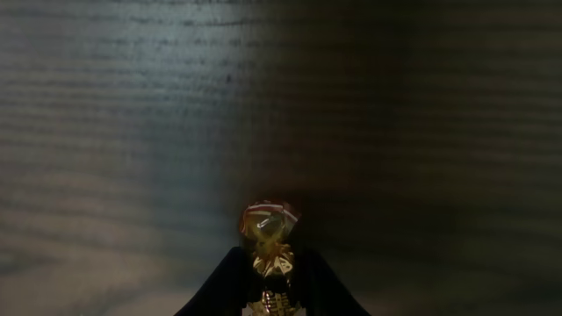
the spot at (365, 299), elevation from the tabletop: 0.0 cm
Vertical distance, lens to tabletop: 8.5 cm
